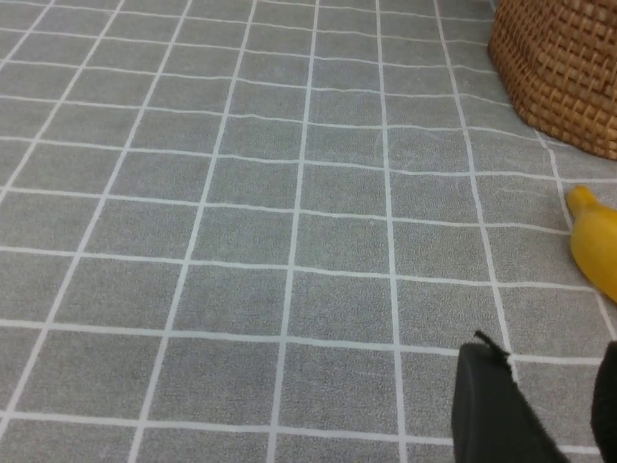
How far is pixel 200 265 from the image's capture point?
26.1 centimetres

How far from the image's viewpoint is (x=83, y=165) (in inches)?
11.99

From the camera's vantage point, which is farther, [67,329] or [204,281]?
[204,281]

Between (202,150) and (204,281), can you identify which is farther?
(202,150)

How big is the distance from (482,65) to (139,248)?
0.27m

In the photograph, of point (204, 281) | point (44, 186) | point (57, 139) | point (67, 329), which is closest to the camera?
point (67, 329)

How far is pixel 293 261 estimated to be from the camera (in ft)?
0.87

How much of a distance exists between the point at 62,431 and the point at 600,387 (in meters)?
0.17

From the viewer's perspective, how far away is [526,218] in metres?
0.29

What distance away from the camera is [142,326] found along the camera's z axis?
23.6 cm

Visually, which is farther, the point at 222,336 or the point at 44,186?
the point at 44,186

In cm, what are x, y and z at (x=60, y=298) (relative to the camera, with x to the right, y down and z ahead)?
(-10.3, 2.8, 24.3)

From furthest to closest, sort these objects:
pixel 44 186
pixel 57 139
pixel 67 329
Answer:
1. pixel 57 139
2. pixel 44 186
3. pixel 67 329

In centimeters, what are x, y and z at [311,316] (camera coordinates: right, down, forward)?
(0.1, 3.6, 24.3)

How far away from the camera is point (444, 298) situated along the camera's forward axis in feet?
0.83

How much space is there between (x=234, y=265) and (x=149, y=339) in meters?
0.05

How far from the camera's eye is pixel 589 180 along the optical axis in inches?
12.56

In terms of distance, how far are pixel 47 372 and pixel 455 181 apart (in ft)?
0.70

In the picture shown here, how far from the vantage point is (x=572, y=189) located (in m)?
0.31

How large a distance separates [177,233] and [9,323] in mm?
78

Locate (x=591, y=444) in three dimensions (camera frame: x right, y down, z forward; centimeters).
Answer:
(10.4, 7.8, 21.0)

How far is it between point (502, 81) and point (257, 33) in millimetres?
176

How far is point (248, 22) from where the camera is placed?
0.43 metres
